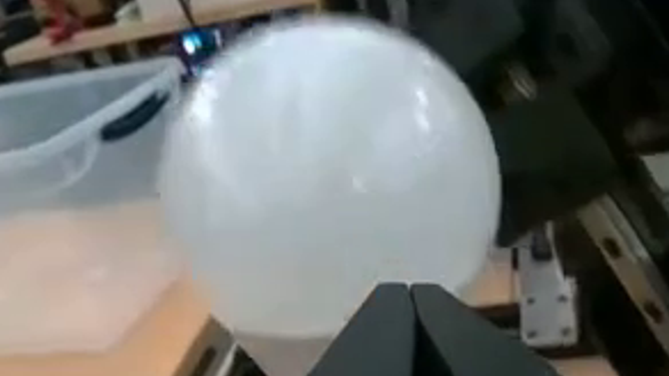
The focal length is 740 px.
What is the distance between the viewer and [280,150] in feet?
0.408

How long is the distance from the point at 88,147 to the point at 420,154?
2.405ft

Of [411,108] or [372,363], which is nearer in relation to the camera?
[372,363]

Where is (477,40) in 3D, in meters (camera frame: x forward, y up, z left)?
(0.211, 0.042, -0.041)

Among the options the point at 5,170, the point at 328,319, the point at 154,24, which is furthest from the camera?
the point at 154,24

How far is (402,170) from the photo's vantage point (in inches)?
5.05

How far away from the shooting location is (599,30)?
210mm

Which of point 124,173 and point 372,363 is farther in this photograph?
point 124,173

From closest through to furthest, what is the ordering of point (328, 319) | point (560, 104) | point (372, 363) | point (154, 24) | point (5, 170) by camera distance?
point (372, 363) < point (328, 319) < point (560, 104) < point (5, 170) < point (154, 24)

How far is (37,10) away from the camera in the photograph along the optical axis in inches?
99.68

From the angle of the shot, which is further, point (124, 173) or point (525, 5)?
point (124, 173)

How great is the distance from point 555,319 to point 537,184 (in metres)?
0.536

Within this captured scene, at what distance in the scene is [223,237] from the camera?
0.122m

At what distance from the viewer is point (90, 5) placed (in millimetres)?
2479

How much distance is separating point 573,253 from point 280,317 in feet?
0.484

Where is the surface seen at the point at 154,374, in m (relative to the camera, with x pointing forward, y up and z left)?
(0.808, -0.203, 0.195)

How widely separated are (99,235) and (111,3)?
1.840 m

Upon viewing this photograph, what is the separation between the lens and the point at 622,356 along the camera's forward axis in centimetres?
22.9

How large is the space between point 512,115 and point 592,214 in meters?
0.040

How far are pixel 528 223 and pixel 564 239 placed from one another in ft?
0.099

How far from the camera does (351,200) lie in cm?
12.4

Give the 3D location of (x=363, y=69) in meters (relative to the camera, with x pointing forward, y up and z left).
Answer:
(0.133, 0.021, -0.005)

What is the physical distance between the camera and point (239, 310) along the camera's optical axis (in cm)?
12.4
